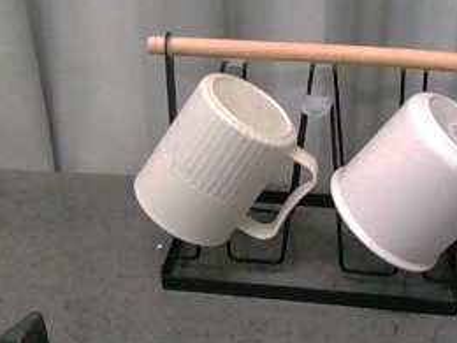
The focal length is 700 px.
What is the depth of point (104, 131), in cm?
67.7
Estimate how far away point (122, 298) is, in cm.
53.1
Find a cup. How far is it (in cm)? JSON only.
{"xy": [232, 134], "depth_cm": 44.4}
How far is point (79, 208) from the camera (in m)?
0.635
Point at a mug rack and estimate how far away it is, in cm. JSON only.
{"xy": [313, 262], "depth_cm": 56.4}
